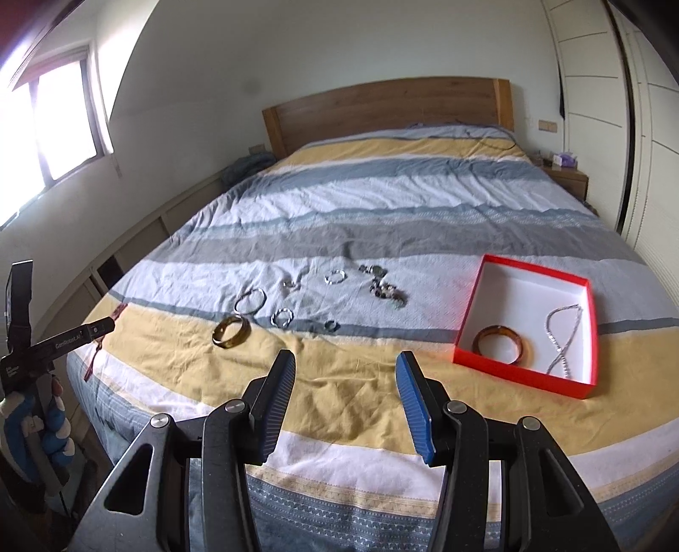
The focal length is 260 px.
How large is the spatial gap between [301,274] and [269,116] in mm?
1836

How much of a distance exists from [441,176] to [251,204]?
81.1cm

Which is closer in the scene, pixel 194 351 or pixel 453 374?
pixel 453 374

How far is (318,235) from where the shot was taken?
2.132ft

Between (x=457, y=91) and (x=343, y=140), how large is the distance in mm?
888

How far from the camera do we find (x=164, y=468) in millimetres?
45

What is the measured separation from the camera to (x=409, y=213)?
67.1cm

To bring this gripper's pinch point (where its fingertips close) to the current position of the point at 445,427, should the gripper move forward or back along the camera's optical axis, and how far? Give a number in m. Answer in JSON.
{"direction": "back", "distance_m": 0.060}

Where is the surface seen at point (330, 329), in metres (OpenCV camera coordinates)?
(-0.023, 0.062, 0.402)

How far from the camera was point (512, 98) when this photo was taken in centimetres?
120.0

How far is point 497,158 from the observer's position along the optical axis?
1061mm

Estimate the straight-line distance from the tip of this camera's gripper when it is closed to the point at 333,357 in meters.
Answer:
0.239

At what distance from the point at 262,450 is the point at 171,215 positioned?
77.66 inches

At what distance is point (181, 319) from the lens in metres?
0.499

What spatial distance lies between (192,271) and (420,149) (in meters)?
1.264

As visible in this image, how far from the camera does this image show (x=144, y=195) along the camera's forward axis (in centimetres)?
125.5

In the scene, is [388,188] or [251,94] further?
[251,94]

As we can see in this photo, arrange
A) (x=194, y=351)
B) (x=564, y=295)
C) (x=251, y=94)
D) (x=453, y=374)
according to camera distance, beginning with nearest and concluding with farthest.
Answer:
(x=453, y=374) → (x=564, y=295) → (x=194, y=351) → (x=251, y=94)

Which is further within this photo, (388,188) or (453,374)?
(388,188)

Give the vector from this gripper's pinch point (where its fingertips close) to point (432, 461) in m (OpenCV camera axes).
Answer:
(0.024, 0.013, -0.068)

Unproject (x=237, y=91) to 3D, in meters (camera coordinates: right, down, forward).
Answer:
(-0.914, -1.679, 1.603)

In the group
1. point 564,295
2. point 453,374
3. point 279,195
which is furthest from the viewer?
point 279,195

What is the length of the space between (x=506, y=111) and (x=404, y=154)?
0.935 meters

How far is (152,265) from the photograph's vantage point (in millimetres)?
758

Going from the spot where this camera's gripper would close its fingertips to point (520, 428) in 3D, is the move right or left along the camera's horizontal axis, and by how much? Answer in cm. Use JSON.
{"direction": "right", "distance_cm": 5.5}

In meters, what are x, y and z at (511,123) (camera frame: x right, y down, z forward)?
(1.146, -1.152, 1.266)

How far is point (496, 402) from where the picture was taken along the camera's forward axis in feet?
0.817
